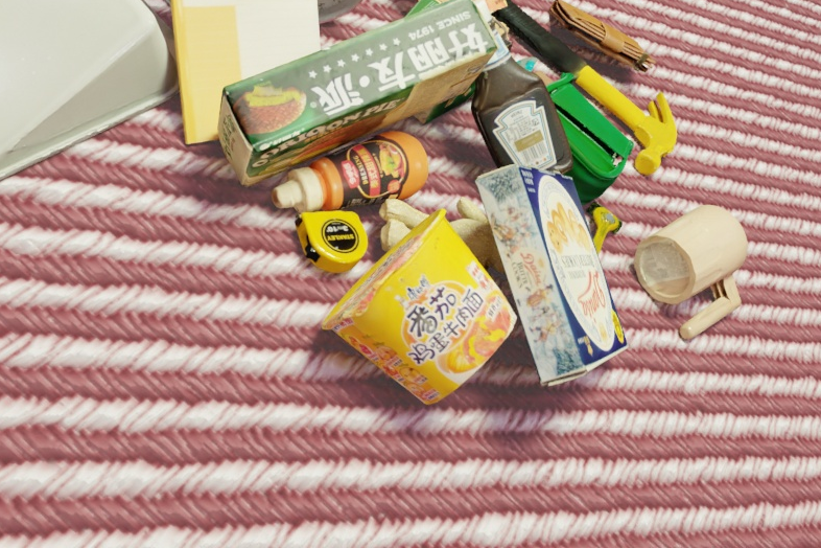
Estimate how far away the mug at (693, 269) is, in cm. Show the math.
Edges: (647, 293), (743, 229)
Physical span ≈ 12.7 cm
Apparent span = √((743 − 647)² + (293 − 229)²) = 115 px
Focal length ≈ 960 px
Distance = focal length × physical span ÷ apparent span = 960 × 12.7 ÷ 115 = 106.0 cm
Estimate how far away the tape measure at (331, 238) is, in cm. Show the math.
Edges: (298, 240), (367, 240)
Physical span ≈ 6.1 cm
Apparent span = 367 − 298 = 69 px
Distance = focal length × physical span ÷ apparent span = 960 × 6.1 ÷ 69 = 84.9 cm
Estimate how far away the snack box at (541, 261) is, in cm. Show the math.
Edges: (510, 164), (581, 375)
Physical span ≈ 20.1 cm
Apparent span = √((581 − 510)² + (375 − 164)²) = 223 px
Distance = focal length × physical span ÷ apparent span = 960 × 20.1 ÷ 223 = 86.5 cm
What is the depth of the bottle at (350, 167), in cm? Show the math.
Edges: (272, 193), (428, 165)
Physical span ≈ 14.6 cm
Apparent span = √((428 − 272)² + (193 − 165)²) = 158 px
Distance = focal length × physical span ÷ apparent span = 960 × 14.6 ÷ 158 = 88.7 cm
